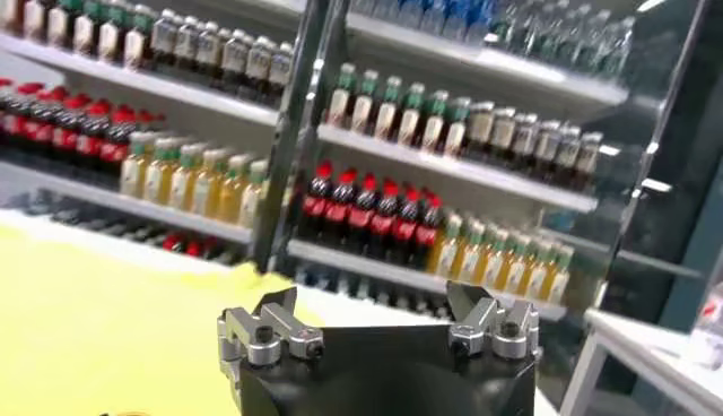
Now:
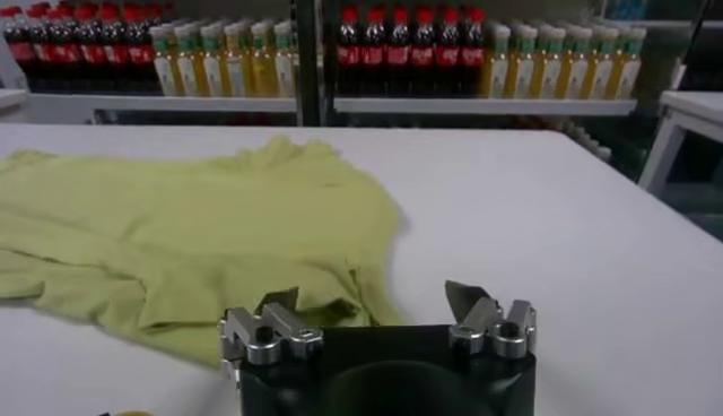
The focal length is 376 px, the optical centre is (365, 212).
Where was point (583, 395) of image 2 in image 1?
out of view
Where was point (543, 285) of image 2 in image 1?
out of view
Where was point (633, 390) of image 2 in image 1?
out of view
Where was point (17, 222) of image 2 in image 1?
out of view
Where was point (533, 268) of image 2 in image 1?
out of view
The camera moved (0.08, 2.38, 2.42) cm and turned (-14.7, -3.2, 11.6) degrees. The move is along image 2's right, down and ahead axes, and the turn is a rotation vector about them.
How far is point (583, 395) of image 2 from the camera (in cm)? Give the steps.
Same point in image 1: out of view, so can't triangulate
Depth ≈ 22.3 cm
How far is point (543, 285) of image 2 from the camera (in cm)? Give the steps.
Same point in image 1: out of view, so can't triangulate
Depth ≈ 30.9 cm
